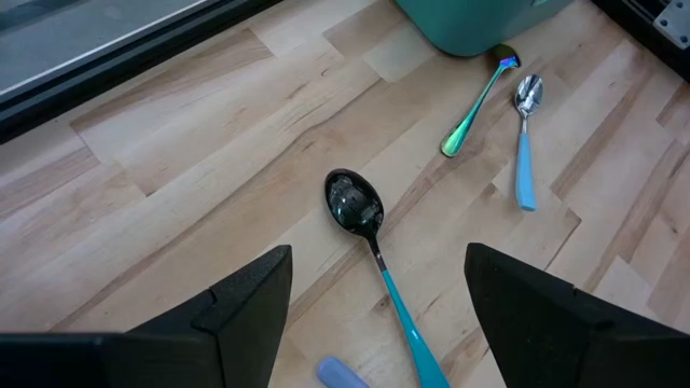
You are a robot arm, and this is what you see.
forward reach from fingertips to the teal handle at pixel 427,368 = 9.7 cm
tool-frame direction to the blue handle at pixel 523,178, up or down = down
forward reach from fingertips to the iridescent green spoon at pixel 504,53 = 31.1 cm
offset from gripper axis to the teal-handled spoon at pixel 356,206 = left 0.4 cm and down 4.6 cm
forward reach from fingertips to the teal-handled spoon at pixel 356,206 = 16.0 cm
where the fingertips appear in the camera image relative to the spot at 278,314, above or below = above
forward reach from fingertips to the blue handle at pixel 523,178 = 21.0 cm
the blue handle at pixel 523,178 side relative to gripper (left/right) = right
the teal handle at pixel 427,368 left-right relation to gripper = right
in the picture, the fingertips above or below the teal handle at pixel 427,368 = above
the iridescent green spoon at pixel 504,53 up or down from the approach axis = up
